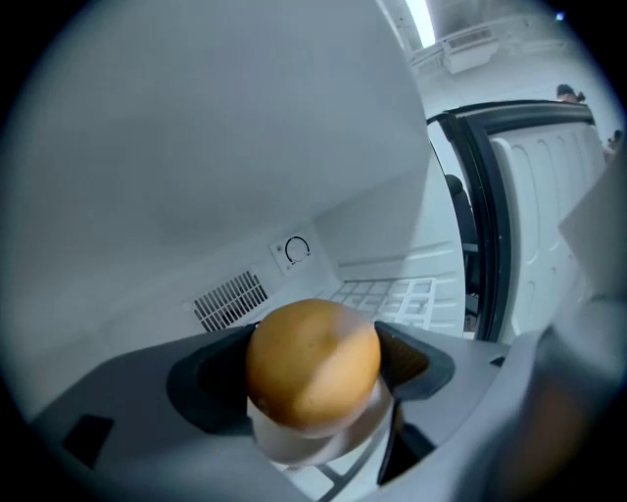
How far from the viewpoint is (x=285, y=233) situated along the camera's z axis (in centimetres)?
22.2

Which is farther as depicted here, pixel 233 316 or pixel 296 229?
pixel 296 229

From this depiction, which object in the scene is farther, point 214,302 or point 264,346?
point 214,302

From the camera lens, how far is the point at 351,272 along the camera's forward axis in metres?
0.252

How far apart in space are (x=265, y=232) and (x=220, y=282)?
0.288 ft

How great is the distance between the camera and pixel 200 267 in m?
0.142

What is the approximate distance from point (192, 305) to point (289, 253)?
14.5 centimetres

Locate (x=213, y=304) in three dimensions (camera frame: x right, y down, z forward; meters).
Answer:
(-0.117, 0.061, 0.146)

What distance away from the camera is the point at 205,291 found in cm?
14.3

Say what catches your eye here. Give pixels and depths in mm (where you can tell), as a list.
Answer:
- slotted vent (230, 299): 161 mm
- white wire shelf (387, 295)
- round dial (296, 250): 233 mm

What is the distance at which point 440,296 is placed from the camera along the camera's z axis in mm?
162

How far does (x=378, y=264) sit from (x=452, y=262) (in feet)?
0.324

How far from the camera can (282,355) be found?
0.225 ft

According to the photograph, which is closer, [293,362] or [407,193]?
[293,362]

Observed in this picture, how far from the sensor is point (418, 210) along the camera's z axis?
5.70 inches

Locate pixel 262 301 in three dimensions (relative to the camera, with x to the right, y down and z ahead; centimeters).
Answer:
(-7.0, 6.6, 18.6)

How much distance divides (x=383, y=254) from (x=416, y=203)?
3.23 inches

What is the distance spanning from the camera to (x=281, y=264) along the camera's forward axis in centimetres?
21.3
